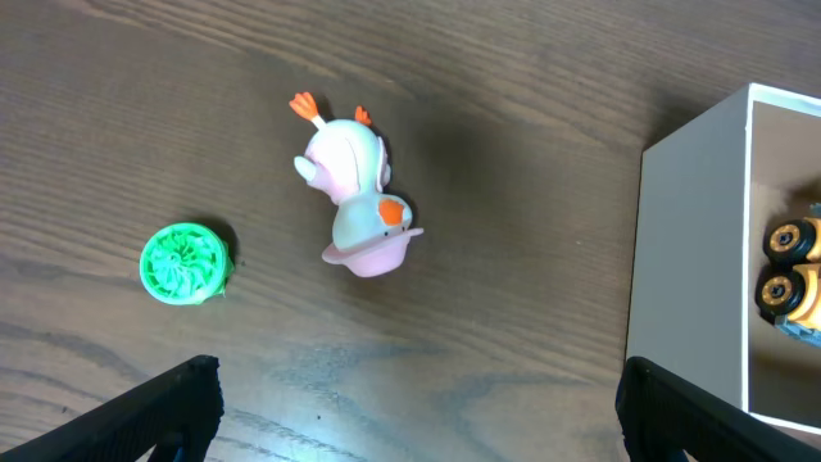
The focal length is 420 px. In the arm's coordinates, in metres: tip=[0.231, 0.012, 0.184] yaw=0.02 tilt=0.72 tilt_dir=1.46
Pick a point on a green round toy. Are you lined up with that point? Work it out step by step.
Green round toy: pixel (186, 267)
Where the gripper would land if lowered vertically: (379, 352)
Gap right in the image ≈ -0.122 m
Gap up in the image ≈ 0.051 m
Image right, in the arm's axes = (cos(yaw), sin(yaw)) = (cos(0.02), sin(0.02)) = (1.000, 0.020)
Image up, in the arm's axes = (-sin(yaw), cos(yaw)) = (-0.020, 1.000)
Move = gap right · image right + gap up · image up = -0.122 · (1.000, 0.020) + 0.051 · (-0.020, 1.000) = (-0.123, 0.049) m
Goal = tip + move = (0.231, 0.012) + (-0.123, 0.049) = (0.108, 0.061) m
Length of the move = √((-0.123)² + 0.049²) = 0.132 m
Lined up (within 0.02 m)? 0.132 ≥ 0.02, so no
